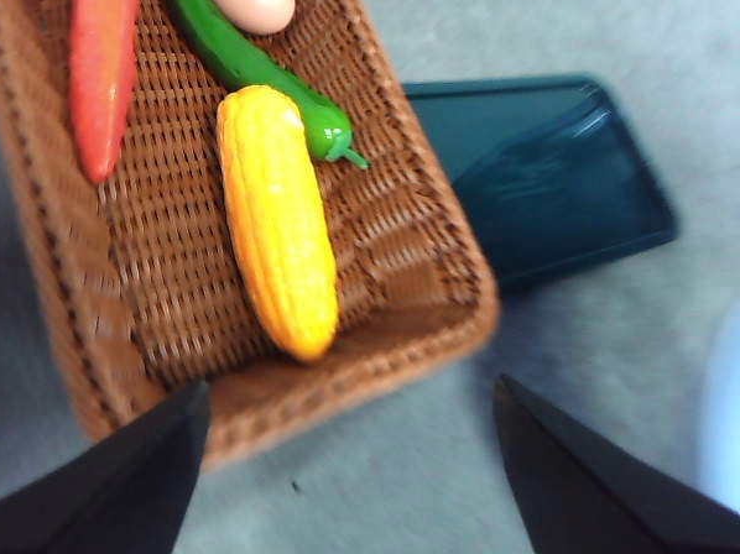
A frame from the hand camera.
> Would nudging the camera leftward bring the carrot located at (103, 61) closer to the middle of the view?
yes
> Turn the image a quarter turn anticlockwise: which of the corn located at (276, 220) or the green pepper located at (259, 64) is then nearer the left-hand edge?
the green pepper
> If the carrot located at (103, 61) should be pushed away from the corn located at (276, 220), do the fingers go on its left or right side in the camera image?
right
